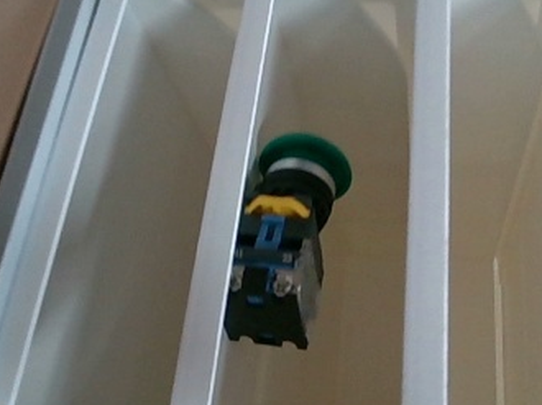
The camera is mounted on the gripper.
What's the z-distance of the green-capped button at (284, 233) from the camera, in centimeters?
21.7 centimetres
Checking: how far is the surface at (84, 179) from my camera right now, in centimeters?
24.4 centimetres
Please tell me the depth of the surface at (509, 53) as seen from the camera. Report lengths in centimeters.
28.8 centimetres
How much distance separates the camera from the surface at (158, 205), in centimeters?
31.6 centimetres
does the surface at (440, 338) sit further than 31 centimetres away from the lens
Write 1 for yes and 0 for no.
0
